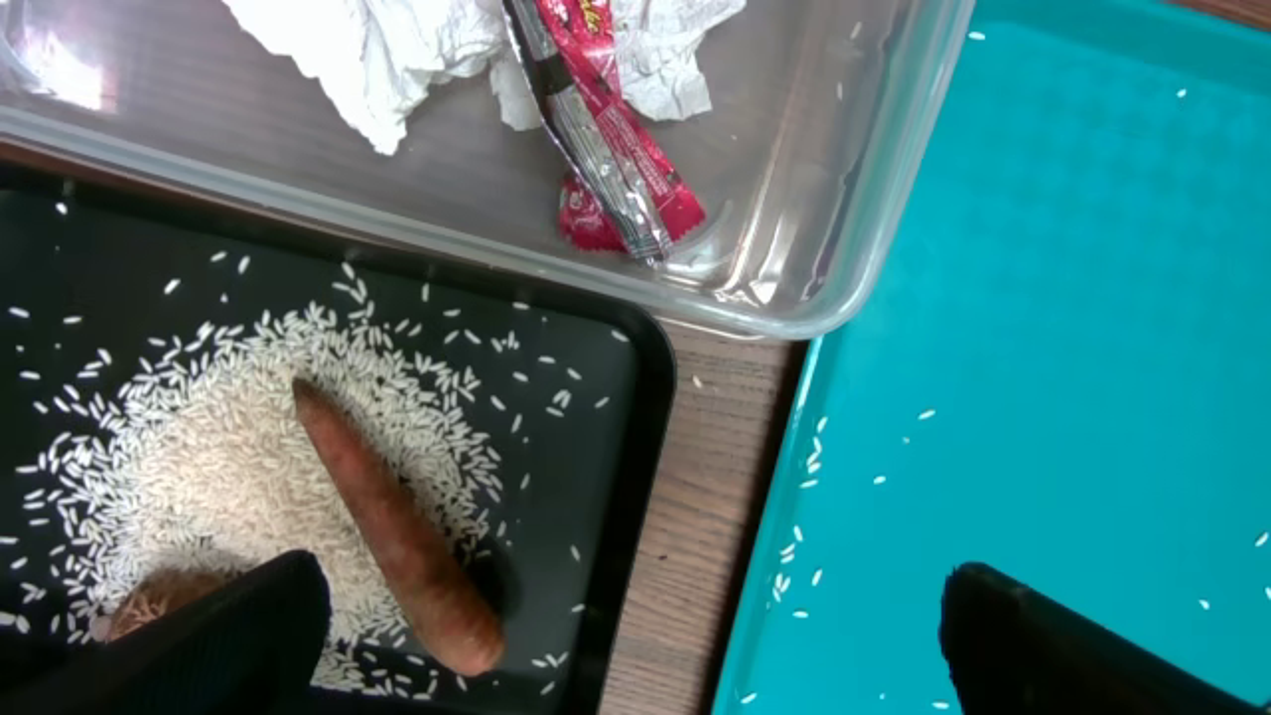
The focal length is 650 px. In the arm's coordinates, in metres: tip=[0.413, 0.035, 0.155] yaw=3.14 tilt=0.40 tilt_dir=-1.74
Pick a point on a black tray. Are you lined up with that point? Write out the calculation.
Black tray: pixel (598, 437)
Where the gripper would land: (608, 419)
Gap right in the picture ≈ -0.003 m
Gap up in the picture ≈ -0.008 m
Picture right, in the arm's axes = (cos(yaw), sin(yaw)) = (cos(3.14), sin(3.14)) = (-1.000, 0.002)
Picture up, in the arm's axes = (-sin(yaw), cos(yaw)) = (-0.002, -1.000)
Move = gap right · picture right + gap up · picture up = -0.003 · (-1.000, 0.002) + (-0.008) · (-0.002, -1.000) = (0.003, 0.008) m
New position = tip + move = (0.413, 0.035) + (0.003, 0.008) = (0.416, 0.043) m
Length of the move = √(0.003² + 0.008²) = 0.009 m
Lined up (within 0.02 m)? 0.009 < 0.02, so yes
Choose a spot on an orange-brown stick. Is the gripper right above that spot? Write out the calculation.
Orange-brown stick: pixel (388, 525)
Where the gripper would land: (608, 419)
Gap right in the picture ≈ -0.078 m
Gap up in the picture ≈ -0.035 m
Picture right, in the arm's axes = (cos(yaw), sin(yaw)) = (cos(3.14), sin(3.14)) = (-1.000, 0.002)
Picture up, in the arm's axes = (-sin(yaw), cos(yaw)) = (-0.002, -1.000)
Move = gap right · picture right + gap up · picture up = -0.078 · (-1.000, 0.002) + (-0.035) · (-0.002, -1.000) = (0.078, 0.035) m
New position = tip + move = (0.413, 0.035) + (0.078, 0.035) = (0.491, 0.070) m
Length of the move = √(0.078² + 0.035²) = 0.085 m
Lined up (within 0.02 m)? 0.085 ≥ 0.02, so no
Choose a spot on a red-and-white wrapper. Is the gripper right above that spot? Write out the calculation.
Red-and-white wrapper: pixel (606, 167)
Where the gripper would land: (608, 419)
Gap right in the picture ≈ -0.001 m
Gap up in the picture ≈ 0.086 m
Picture right, in the arm's axes = (cos(yaw), sin(yaw)) = (cos(3.14), sin(3.14)) = (-1.000, 0.002)
Picture up, in the arm's axes = (-sin(yaw), cos(yaw)) = (-0.002, -1.000)
Move = gap right · picture right + gap up · picture up = -0.001 · (-1.000, 0.002) + 0.086 · (-0.002, -1.000) = (0.001, -0.086) m
New position = tip + move = (0.413, 0.035) + (0.001, -0.086) = (0.414, -0.051) m
Length of the move = √(0.001² + (-0.086)²) = 0.086 m
Lined up (within 0.02 m)? 0.086 ≥ 0.02, so no
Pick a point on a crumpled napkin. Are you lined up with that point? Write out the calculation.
Crumpled napkin: pixel (380, 50)
Where the gripper would land: (608, 419)
Gap right in the picture ≈ -0.072 m
Gap up in the picture ≈ 0.122 m
Picture right, in the arm's axes = (cos(yaw), sin(yaw)) = (cos(3.14), sin(3.14)) = (-1.000, 0.002)
Picture up, in the arm's axes = (-sin(yaw), cos(yaw)) = (-0.002, -1.000)
Move = gap right · picture right + gap up · picture up = -0.072 · (-1.000, 0.002) + 0.122 · (-0.002, -1.000) = (0.072, -0.122) m
New position = tip + move = (0.413, 0.035) + (0.072, -0.122) = (0.485, -0.087) m
Length of the move = √(0.072² + (-0.122)²) = 0.142 m
Lined up (within 0.02 m)? 0.142 ≥ 0.02, so no
